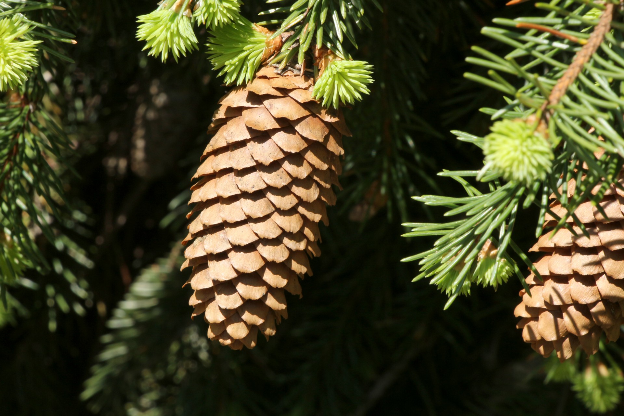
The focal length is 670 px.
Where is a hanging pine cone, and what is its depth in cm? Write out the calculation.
Pixel: (259, 204)
Opposite edges: (227, 344), (289, 71)
Apparent size = sqrt((289 - 227)**2 + (344 - 71)**2) = 280 px
Physical size ~ 11.1 cm
Distance from the camera = focal length * physical size / apparent size = 670 * 11.1 / 280 = 26.6 cm
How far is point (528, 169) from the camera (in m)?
0.214
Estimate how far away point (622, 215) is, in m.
0.243
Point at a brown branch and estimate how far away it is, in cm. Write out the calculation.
Pixel: (581, 58)
Opposite edges: (545, 113), (612, 3)
Apparent size = sqrt((612 - 545)**2 + (113 - 3)**2) = 129 px
Physical size ~ 4.3 cm
Distance from the camera = focal length * physical size / apparent size = 670 * 4.3 / 129 = 22.3 cm
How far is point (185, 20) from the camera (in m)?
0.264
